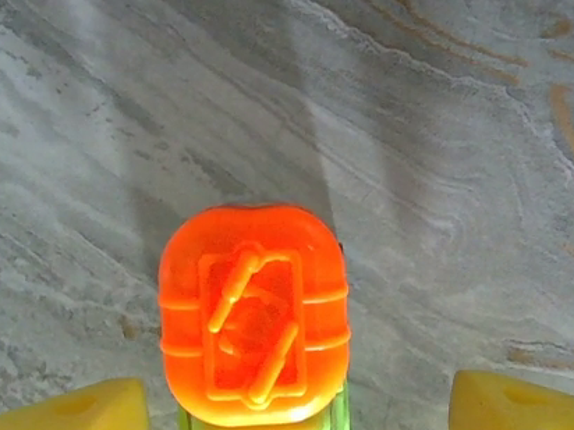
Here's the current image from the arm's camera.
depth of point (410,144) 10.2 centimetres, roughly.
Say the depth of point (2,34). That's 10.8 centimetres.
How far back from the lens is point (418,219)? 10.2 centimetres or so.
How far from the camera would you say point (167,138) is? It's 10.6 centimetres away.
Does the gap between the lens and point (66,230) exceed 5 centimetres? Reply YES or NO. YES
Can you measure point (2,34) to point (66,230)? About 4.2 centimetres apart.
